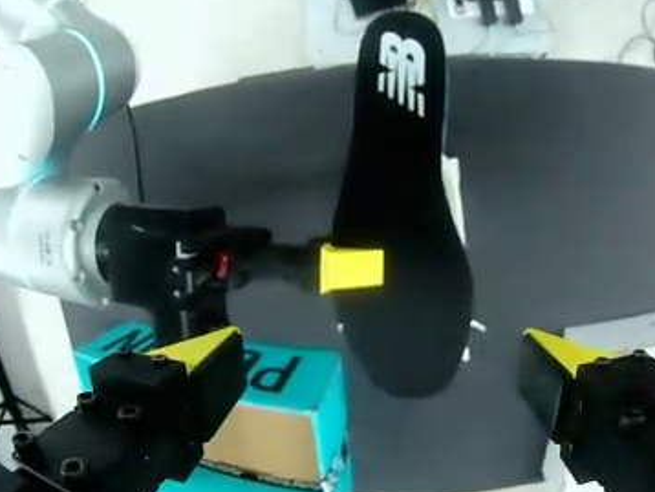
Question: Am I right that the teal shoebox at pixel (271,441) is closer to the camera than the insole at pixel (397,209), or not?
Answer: no

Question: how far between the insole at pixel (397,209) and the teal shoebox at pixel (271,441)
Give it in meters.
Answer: 0.552

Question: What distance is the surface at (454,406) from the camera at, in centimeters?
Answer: 53.0

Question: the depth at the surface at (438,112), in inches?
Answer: 8.5

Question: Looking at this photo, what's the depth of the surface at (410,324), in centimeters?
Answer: 23.7

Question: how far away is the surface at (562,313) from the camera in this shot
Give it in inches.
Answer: 18.5

